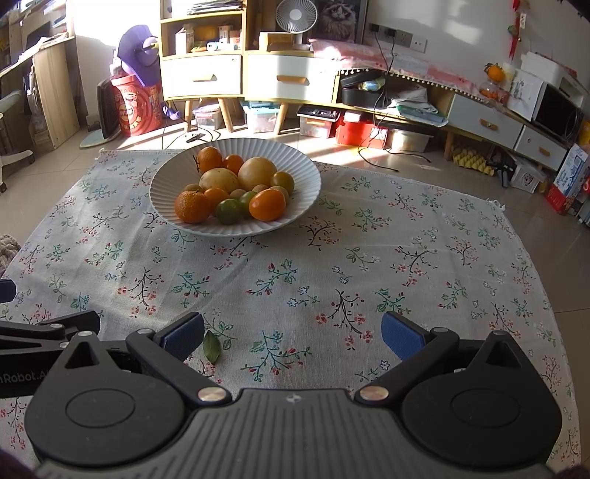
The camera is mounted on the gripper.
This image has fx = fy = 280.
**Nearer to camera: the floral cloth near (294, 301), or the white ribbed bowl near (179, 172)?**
the floral cloth

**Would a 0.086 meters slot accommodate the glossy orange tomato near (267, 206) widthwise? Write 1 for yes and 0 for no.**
1

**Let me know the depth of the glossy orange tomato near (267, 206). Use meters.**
approx. 0.266 meters

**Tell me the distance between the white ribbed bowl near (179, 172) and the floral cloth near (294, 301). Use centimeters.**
approx. 23.2 centimeters

